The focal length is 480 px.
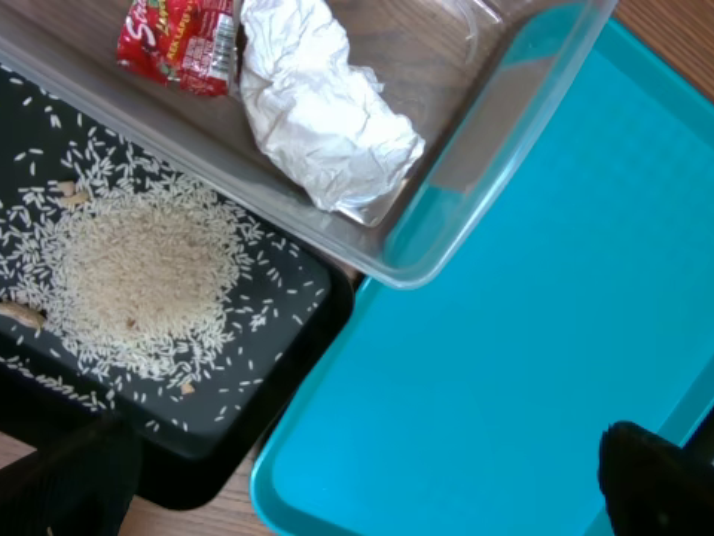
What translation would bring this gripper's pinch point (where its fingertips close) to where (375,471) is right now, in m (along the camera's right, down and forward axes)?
(0.012, 0.119, 0.267)

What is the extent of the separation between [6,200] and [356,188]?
20.1cm

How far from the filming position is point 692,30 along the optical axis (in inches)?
12.64

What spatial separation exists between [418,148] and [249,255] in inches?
4.94

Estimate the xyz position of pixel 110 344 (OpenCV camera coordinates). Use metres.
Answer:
(-0.156, 0.049, 0.310)

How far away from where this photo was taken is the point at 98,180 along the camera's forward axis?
0.939 ft

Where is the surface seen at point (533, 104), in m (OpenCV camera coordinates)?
(0.081, -0.075, 0.220)

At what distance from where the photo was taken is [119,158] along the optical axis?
28.5cm

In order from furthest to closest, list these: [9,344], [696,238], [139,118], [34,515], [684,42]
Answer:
[696,238] → [684,42] → [9,344] → [139,118] → [34,515]

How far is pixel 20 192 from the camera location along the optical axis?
28.2 centimetres

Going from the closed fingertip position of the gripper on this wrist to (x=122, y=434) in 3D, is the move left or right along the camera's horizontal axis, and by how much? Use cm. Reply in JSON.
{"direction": "left", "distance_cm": 4.6}

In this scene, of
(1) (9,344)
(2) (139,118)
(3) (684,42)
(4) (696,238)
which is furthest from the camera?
(4) (696,238)

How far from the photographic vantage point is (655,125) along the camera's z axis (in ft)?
1.088

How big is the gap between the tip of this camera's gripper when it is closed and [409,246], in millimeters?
180

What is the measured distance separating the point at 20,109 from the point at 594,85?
0.352 metres

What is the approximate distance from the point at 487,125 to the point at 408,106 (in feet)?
0.210

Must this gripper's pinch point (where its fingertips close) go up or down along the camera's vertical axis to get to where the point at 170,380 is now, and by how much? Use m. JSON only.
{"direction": "down", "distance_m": 0.040}

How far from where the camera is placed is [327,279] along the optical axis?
0.322 m

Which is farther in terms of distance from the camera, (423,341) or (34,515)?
(423,341)

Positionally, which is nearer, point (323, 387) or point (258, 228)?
point (258, 228)

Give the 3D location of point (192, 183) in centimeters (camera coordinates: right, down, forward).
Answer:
(-9.9, -5.1, 29.5)

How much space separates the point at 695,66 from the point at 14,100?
43.2cm

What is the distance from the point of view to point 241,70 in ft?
0.843

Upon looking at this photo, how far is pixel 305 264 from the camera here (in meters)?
0.317

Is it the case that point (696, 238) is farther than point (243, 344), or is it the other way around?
point (696, 238)

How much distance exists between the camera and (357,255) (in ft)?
0.746

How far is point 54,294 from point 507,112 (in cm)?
28.2
